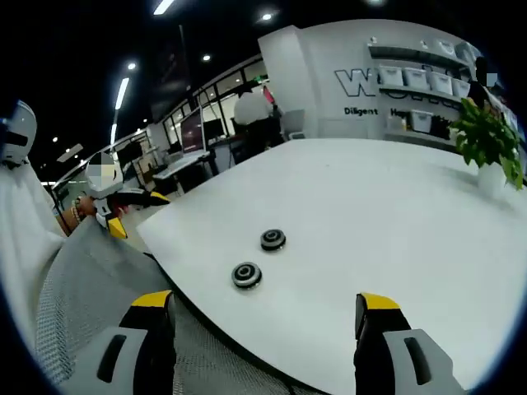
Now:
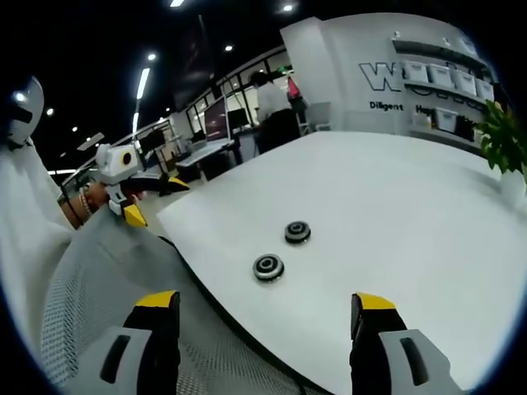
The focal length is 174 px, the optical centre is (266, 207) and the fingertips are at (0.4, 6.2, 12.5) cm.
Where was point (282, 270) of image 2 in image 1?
[260, 277]
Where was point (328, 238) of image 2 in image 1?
[304, 243]
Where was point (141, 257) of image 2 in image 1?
[123, 266]
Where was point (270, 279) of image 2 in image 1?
[249, 286]
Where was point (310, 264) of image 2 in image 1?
[287, 270]
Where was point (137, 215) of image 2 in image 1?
[118, 227]
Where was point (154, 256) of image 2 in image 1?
[135, 265]
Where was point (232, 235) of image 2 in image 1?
[210, 245]
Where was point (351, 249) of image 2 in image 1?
[327, 253]
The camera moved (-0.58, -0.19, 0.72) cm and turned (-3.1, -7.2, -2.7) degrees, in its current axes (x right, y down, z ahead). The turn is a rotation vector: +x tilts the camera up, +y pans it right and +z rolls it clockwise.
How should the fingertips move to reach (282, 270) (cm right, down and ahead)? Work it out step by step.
In image 1: (260, 277)
Lens distortion: small
Without the rotation = (260, 277) rotated by (3.1, 7.2, 2.7) degrees = (279, 267)
Disparity in x = 279 - 282 = -3 px, too small to triangulate
Depth by eye: about 23.0 cm
Right of the camera: about 2.3 cm
Down from the camera: about 8.8 cm
Offset = (right, down, depth) - fingertips = (2.3, 8.8, 23.0) - (0.4, 6.2, 12.5) = (1.9, 2.6, 10.5) cm
Would the fingertips close on that exact spot? no
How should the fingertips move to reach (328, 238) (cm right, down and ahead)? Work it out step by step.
In image 1: (304, 243)
Lens distortion: small
Without the rotation = (304, 243) rotated by (3.1, 7.2, 2.7) degrees = (326, 237)
Disparity in x = 326 - 328 = -2 px, too small to triangulate
Depth by eye: about 27.3 cm
Right of the camera: about 10.3 cm
Down from the camera: about 5.1 cm
Offset = (right, down, depth) - fingertips = (10.3, 5.1, 27.3) - (0.4, 6.2, 12.5) = (9.9, -1.1, 14.8) cm
Would the fingertips close on that exact spot? no
